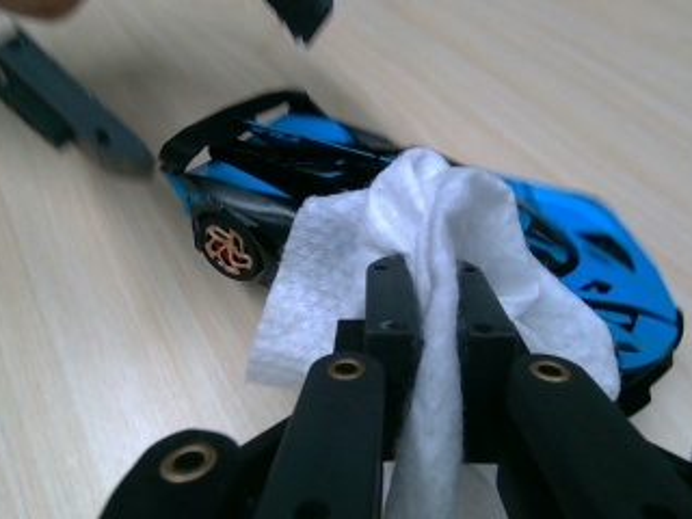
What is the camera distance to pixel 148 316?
0.517ft

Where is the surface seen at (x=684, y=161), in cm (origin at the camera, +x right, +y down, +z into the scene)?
(13.8, -4.0, 18.3)

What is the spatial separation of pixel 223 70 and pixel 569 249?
19.1cm

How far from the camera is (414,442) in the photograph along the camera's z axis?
2.82 inches

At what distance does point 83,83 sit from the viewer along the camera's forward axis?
0.788 feet

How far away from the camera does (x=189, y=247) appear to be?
0.174m

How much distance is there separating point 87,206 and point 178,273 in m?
0.055

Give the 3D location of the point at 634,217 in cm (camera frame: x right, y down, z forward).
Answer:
(10.7, -1.6, 16.8)

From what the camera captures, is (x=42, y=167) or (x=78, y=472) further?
(x=42, y=167)

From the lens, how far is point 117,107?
22.7 cm

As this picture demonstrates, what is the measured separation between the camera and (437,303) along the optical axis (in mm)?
81

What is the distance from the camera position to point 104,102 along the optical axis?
0.229m

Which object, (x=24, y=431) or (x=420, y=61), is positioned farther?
(x=420, y=61)

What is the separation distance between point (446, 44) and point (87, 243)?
0.634 ft

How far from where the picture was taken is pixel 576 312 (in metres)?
0.090

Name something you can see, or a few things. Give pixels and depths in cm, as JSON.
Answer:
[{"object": "soft wipe", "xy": [435, 236], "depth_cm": 8.7}]

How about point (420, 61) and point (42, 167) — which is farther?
point (420, 61)

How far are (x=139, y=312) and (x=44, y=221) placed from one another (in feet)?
0.207
